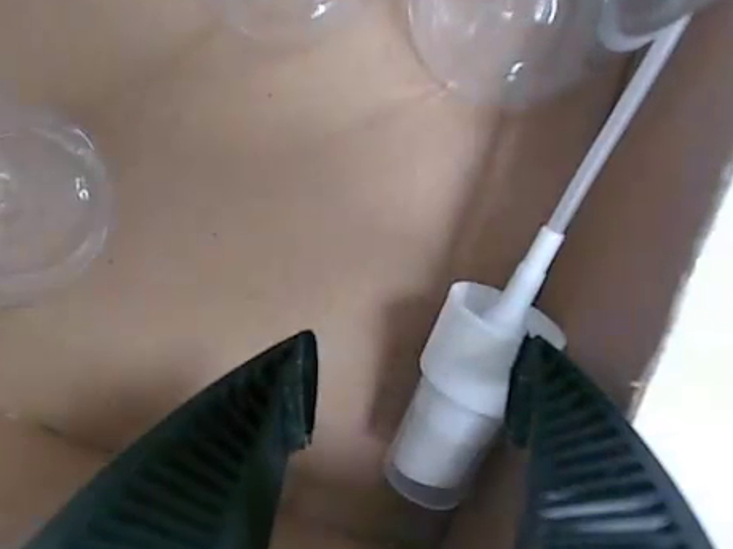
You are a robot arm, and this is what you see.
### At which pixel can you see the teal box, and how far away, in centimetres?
not in view

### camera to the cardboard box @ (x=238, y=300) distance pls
17.8 centimetres

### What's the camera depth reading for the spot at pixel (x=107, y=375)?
17.8 centimetres

